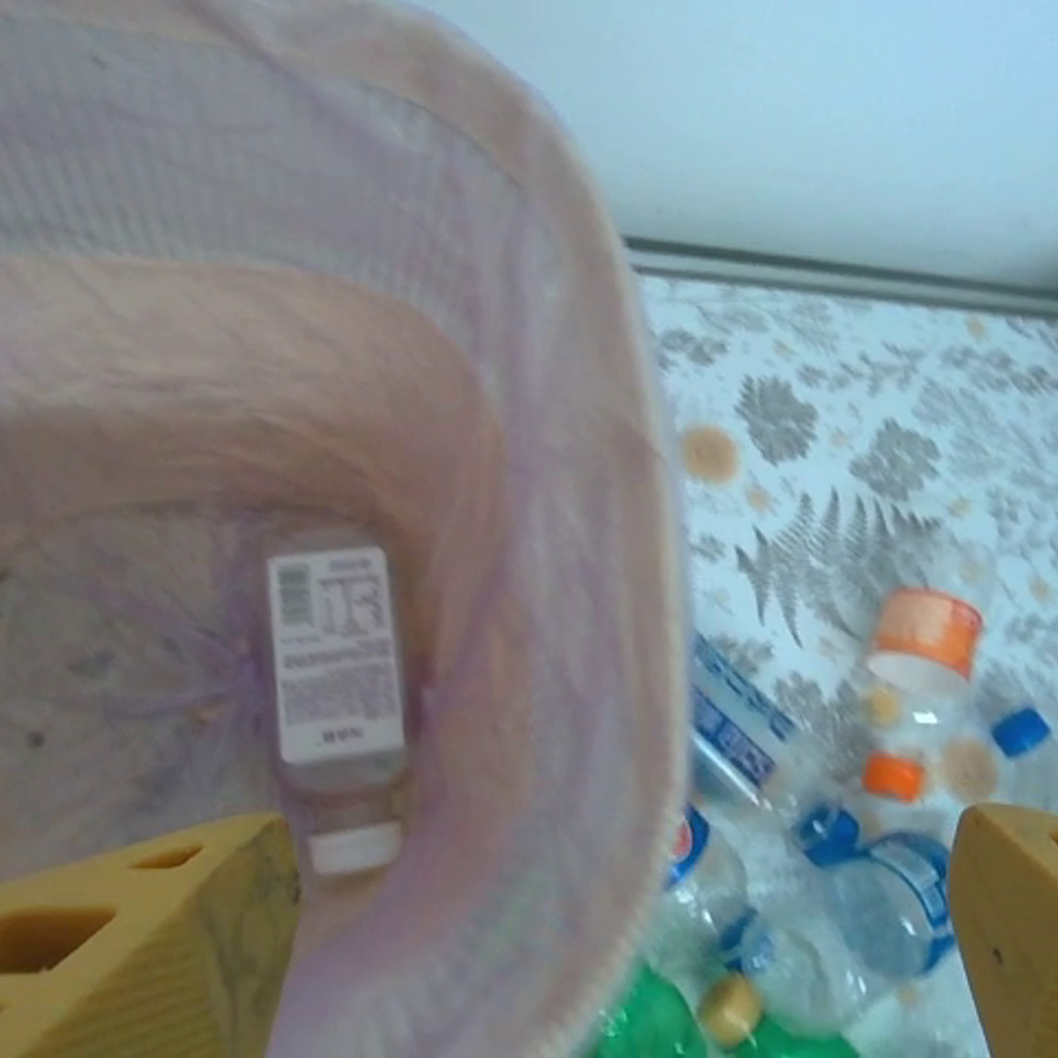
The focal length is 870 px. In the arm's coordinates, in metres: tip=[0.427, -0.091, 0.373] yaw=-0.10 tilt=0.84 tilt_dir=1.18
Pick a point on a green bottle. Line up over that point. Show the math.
Green bottle: at (651, 1023)
Going straight down, the gripper lands at: (411, 851)
Gap right in the picture ≈ 0.112 m
Gap up in the picture ≈ -0.075 m
Picture right, in the arm's axes = (cos(yaw), sin(yaw)) = (cos(-0.10), sin(-0.10)) = (0.995, -0.100)
Picture up, in the arm's axes = (-sin(yaw), cos(yaw)) = (0.100, 0.995)
Move = gap right × picture right + gap up × picture up = 0.112 × (0.995, -0.100) + (-0.075) × (0.100, 0.995) = (0.104, -0.086) m
Target = tip + move = (0.427, -0.091) + (0.104, -0.086) = (0.531, -0.177) m
Length of the move = √(0.104² + (-0.086)²) = 0.135 m
Lined up already (within 0.02 m)? 0.135 ≥ 0.02, so no
